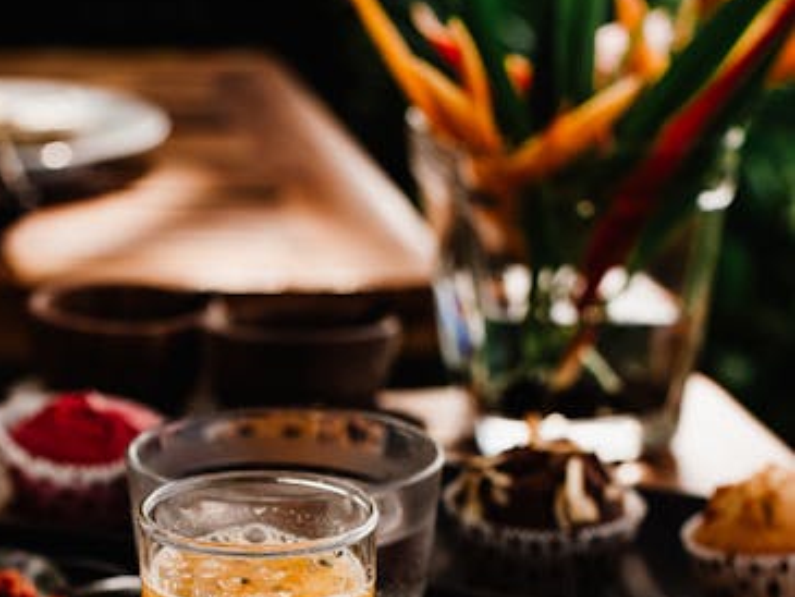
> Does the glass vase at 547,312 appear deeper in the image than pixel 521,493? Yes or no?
yes
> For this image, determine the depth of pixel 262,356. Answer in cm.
around 117.6 cm
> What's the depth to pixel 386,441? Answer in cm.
around 94.8 cm
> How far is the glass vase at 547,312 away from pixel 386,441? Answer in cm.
around 27.9 cm
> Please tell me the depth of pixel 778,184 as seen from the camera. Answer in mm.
around 2352 mm
